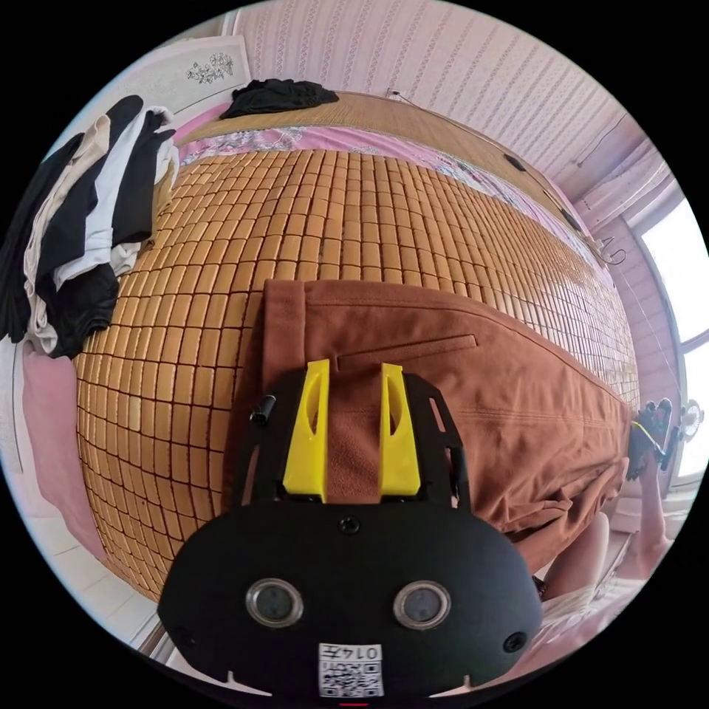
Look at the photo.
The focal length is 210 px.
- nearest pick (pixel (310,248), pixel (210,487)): Pixel (210,487)
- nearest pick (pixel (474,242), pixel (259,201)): Pixel (259,201)
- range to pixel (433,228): 29.6 cm
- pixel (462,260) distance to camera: 29.1 cm
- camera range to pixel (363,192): 29.2 cm
